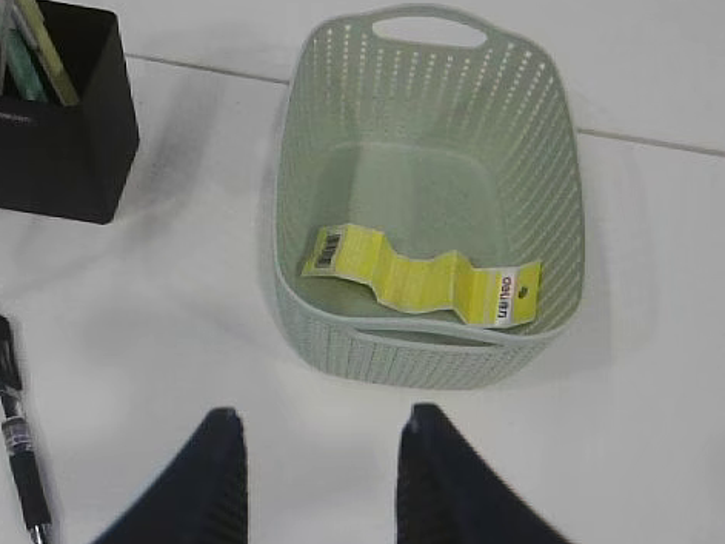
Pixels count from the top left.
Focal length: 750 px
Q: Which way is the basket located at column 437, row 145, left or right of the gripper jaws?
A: right
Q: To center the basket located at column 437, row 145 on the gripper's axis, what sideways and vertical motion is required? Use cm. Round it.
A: 9 right, 6 down
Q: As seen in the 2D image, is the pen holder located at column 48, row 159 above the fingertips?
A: yes
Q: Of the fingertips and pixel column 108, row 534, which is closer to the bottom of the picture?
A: pixel column 108, row 534
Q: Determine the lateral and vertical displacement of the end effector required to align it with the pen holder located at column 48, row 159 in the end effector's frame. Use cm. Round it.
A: 14 left, 4 down
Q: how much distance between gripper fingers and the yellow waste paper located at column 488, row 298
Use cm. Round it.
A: 33
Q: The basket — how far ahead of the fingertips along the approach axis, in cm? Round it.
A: 40
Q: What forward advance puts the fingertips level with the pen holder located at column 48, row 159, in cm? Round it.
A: 31
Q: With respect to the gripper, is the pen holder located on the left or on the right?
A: left
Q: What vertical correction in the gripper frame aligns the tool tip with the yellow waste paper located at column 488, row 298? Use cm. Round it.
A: 12 down
